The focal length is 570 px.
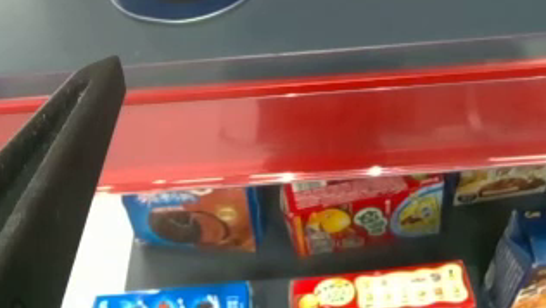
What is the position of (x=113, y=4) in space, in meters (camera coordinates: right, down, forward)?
(-0.064, -0.060, 0.226)

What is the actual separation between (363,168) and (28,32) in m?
0.140

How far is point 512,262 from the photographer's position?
1.428 ft

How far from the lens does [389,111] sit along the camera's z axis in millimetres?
197

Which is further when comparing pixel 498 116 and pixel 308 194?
pixel 308 194

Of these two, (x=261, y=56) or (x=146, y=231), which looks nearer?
(x=261, y=56)

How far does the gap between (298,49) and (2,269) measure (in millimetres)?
137

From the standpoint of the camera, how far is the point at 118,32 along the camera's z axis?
0.705ft

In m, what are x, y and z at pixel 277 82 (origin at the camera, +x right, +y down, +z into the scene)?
(0.002, -0.025, 0.196)

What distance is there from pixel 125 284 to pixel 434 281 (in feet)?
1.034

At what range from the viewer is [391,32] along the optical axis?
198mm

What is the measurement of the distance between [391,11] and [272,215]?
422 mm

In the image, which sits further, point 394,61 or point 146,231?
point 146,231

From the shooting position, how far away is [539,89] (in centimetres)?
19.1

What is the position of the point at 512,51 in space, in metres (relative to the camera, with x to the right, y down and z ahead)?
(0.083, -0.036, 0.190)

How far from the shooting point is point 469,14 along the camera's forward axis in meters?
0.199

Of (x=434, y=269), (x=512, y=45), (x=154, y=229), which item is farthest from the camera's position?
(x=154, y=229)

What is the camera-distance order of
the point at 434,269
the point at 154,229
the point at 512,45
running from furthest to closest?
the point at 154,229, the point at 434,269, the point at 512,45

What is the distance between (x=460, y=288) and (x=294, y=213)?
159mm

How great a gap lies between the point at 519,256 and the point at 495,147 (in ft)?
0.842

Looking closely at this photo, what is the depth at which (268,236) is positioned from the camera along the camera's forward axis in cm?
59.5

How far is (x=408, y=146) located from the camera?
0.204 meters

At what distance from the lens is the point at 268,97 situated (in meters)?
0.197
